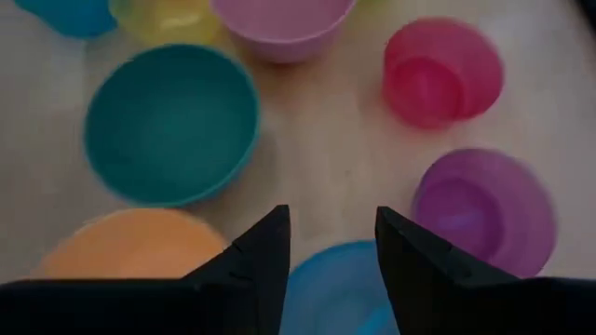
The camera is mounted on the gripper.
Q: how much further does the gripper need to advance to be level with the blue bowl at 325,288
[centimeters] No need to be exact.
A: 12 cm along the approach axis.
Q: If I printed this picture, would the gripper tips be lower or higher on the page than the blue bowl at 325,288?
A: In the picture, the gripper tips appear higher than the blue bowl at 325,288.
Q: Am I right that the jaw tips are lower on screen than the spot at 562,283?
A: No.
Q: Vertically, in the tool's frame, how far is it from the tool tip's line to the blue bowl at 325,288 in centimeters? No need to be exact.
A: 14 cm down relative to the gripper axis.
